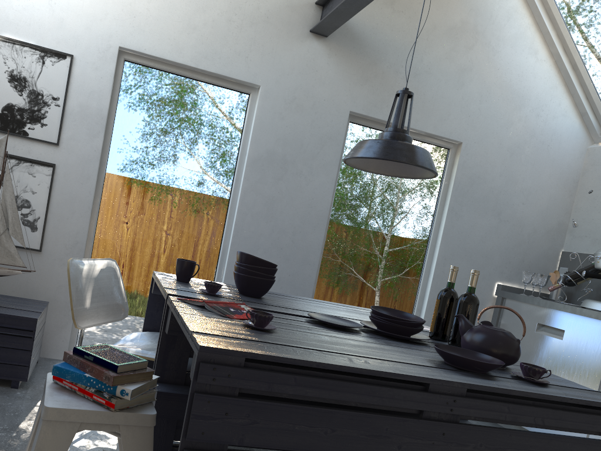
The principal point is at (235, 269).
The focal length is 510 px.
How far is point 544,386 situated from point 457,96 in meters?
2.89

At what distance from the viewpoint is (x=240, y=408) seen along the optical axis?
134 centimetres

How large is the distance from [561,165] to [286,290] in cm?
258

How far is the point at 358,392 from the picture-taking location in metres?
1.42

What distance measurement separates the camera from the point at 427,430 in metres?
1.49

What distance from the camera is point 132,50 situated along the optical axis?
338 cm

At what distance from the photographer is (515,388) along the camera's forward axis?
1604mm

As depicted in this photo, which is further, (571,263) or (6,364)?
(571,263)

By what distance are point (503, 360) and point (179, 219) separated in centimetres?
236

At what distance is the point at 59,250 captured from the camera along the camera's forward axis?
3413mm

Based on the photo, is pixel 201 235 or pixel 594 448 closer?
pixel 594 448

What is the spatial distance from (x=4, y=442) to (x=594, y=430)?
2241 millimetres

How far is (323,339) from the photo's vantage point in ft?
5.88

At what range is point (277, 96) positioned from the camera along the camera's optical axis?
363 centimetres

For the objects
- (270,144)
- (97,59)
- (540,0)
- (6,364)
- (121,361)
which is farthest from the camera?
(540,0)

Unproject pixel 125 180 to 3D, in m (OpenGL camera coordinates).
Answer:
(-0.76, 0.61, -3.55)

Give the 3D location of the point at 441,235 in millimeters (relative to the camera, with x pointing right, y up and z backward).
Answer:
(1625, 266, -4071)

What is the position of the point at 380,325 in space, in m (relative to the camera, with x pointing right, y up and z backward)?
(0.60, -0.23, -2.14)

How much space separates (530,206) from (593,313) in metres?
1.18

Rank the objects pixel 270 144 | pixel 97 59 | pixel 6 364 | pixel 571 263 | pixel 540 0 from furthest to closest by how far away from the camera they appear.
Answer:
pixel 571 263, pixel 540 0, pixel 270 144, pixel 97 59, pixel 6 364

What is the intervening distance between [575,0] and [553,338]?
8.17ft

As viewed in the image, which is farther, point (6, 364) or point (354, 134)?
point (354, 134)

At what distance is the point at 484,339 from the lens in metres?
1.90
